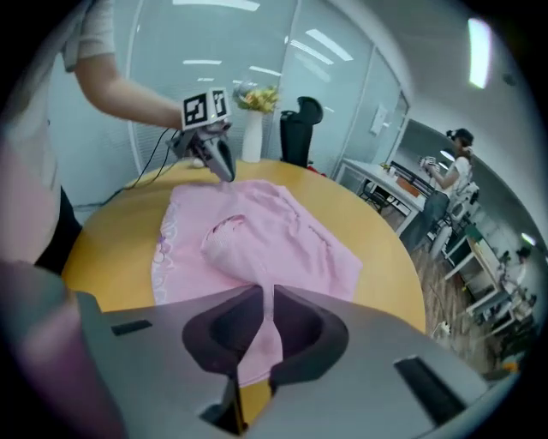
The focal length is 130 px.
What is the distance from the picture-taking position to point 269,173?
51.8 cm

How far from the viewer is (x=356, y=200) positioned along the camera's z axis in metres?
0.49

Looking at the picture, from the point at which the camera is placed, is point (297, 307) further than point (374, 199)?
No

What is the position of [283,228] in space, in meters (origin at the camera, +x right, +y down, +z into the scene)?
(0.024, 0.013, 0.249)

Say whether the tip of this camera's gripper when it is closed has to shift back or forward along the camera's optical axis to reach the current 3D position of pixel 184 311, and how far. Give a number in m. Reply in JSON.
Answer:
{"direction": "back", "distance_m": 0.052}

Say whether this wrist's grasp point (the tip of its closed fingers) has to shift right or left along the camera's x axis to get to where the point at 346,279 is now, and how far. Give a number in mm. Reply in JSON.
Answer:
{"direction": "right", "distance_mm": 123}

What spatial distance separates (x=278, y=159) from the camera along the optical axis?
1.19 m

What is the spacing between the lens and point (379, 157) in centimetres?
197.3

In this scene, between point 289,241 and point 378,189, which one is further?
point 378,189

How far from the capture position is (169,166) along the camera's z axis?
1.514ft

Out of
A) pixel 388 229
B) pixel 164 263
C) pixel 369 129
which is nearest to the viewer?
pixel 164 263

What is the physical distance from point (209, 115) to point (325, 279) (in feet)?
1.07

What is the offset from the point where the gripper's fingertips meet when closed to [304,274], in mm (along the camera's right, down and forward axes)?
(56, 25, 73)

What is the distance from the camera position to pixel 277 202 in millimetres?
311

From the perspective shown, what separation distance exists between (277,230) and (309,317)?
0.19 meters

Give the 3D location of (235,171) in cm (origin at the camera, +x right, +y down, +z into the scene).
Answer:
(-8.8, -12.1, 29.6)

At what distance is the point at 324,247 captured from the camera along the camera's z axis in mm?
220

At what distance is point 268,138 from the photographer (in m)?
1.01

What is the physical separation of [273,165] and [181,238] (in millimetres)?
546

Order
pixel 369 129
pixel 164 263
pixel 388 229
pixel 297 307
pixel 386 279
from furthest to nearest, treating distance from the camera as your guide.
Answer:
pixel 369 129 > pixel 388 229 > pixel 386 279 > pixel 164 263 > pixel 297 307

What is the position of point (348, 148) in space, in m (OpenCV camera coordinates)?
(1.059, -1.005, 1.489)

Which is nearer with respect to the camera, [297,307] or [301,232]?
[297,307]

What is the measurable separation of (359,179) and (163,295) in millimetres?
2608

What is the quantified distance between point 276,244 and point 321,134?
4.888 ft

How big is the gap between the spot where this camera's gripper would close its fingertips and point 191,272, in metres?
0.12

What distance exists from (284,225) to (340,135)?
169.3cm

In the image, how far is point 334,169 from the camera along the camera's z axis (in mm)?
1634
